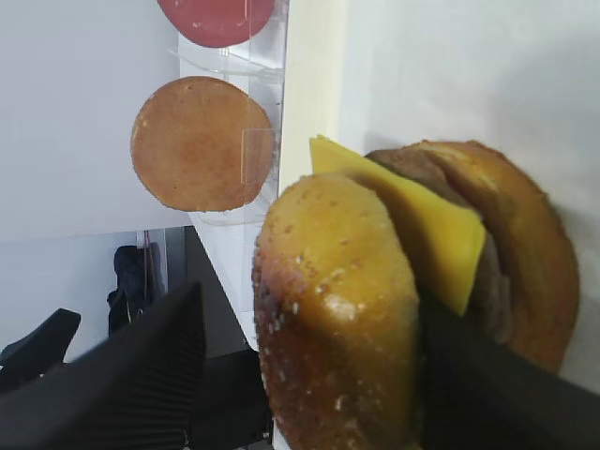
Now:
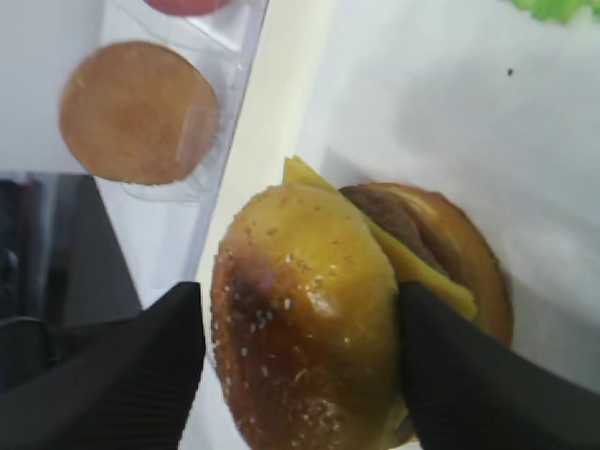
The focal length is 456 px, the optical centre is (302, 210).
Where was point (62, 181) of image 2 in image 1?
[167, 234]
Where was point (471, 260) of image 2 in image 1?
[510, 197]
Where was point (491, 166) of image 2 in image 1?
[520, 94]
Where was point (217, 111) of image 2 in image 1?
[270, 128]
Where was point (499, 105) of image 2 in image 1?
[515, 27]
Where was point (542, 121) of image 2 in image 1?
[561, 27]
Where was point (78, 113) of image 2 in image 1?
[148, 153]
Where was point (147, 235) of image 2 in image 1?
[237, 266]
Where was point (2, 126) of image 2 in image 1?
[113, 193]
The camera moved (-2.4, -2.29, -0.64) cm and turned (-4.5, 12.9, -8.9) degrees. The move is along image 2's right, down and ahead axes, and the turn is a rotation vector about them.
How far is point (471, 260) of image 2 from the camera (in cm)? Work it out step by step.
Same point in image 1: (510, 197)
Lens distortion: small
Corrected for the turn = (510, 197) rotated by (4.5, -12.9, 8.9) degrees = (399, 186)
Parallax in y = 186 - 260 = -74 px
Pixels from centre = 186 - 210 = -24 px
Depth = (focal length × move down - pixels from centre × move ahead) / parallax = (456 × (-2.29) - (-24) × (-0.64)) / (-74) = (-1044.24 - 15.36) / (-74) = -1059.6 / (-74) = 14.3 cm
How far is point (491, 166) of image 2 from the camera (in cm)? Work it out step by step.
Same point in image 1: (520, 94)
Lens distortion: small
Corrected for the turn = (520, 94) rotated by (4.5, -12.9, 8.9) degrees = (424, 92)
Parallax in y = 92 - 166 = -74 px
Pixels from centre = 92 - 210 = -118 px
Depth = (focal length × move down - pixels from centre × move ahead) / parallax = (456 × (-2.29) - (-118) × (-0.64)) / (-74) = (-1044.24 - 75.52) / (-74) = -1119.76 / (-74) = 15.1 cm
